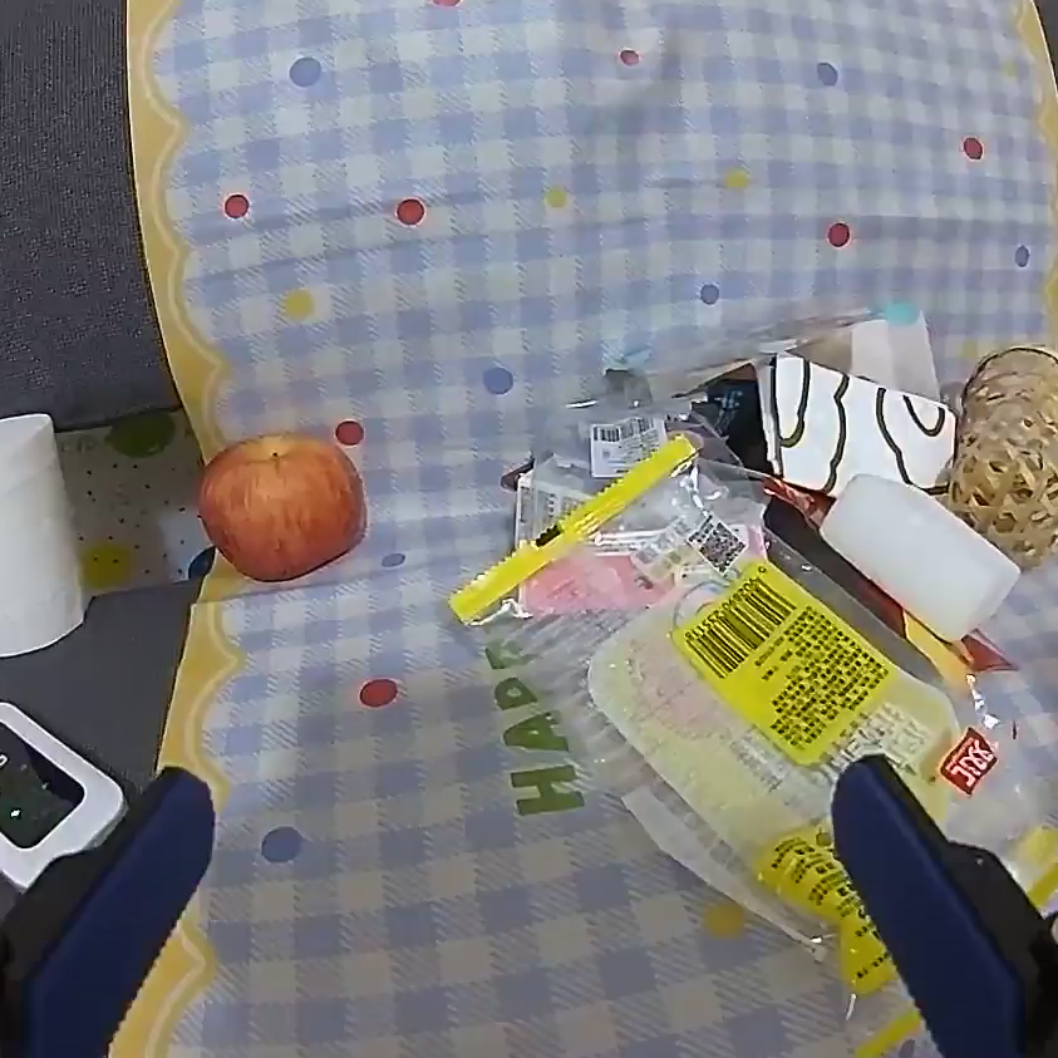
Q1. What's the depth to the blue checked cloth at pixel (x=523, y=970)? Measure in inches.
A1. About 8.1 in.

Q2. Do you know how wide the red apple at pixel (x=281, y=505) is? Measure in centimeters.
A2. That'd be about 8.1 cm.

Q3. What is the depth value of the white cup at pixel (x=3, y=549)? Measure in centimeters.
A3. It's roughly 30.6 cm from the lens.

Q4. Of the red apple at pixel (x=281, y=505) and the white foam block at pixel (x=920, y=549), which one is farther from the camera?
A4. The red apple is more distant.

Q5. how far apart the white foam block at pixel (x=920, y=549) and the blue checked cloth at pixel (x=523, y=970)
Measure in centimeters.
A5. About 19.9 cm.

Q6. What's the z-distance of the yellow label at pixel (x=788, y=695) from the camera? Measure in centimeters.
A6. It's about 24.3 cm away.

